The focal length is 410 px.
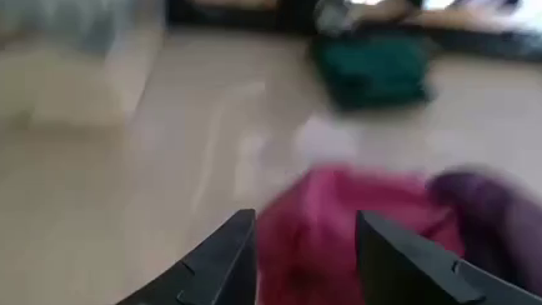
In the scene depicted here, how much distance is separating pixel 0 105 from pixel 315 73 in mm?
336

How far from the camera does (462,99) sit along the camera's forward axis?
487 millimetres

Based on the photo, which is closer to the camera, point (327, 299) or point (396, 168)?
point (327, 299)

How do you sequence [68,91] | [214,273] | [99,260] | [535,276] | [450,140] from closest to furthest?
1. [214,273]
2. [535,276]
3. [99,260]
4. [68,91]
5. [450,140]

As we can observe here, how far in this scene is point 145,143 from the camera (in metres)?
0.390

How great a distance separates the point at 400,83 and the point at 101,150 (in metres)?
0.321

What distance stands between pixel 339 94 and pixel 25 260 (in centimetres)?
33.1

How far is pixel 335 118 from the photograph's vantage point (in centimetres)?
44.2

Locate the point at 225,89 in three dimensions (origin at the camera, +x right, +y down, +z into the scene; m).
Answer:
(-0.052, -0.072, 0.464)

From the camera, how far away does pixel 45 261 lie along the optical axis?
293 mm

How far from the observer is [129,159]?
372 millimetres

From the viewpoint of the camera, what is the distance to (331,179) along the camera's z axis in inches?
11.98

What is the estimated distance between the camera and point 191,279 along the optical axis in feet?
0.217

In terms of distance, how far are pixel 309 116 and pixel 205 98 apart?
4.58 inches

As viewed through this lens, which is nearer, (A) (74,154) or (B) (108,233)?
(B) (108,233)

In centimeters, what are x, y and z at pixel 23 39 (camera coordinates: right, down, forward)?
(-19.8, -9.0, 32.2)

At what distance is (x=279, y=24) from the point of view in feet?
1.859

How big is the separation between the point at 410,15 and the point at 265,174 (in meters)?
0.402

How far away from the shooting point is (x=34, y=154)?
14.46 inches

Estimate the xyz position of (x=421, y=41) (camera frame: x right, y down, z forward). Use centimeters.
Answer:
(20.9, -15.3, 55.9)

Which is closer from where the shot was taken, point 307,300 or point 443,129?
point 307,300

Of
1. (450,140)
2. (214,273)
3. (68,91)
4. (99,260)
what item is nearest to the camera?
(214,273)

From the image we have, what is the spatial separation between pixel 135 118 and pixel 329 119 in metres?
0.203
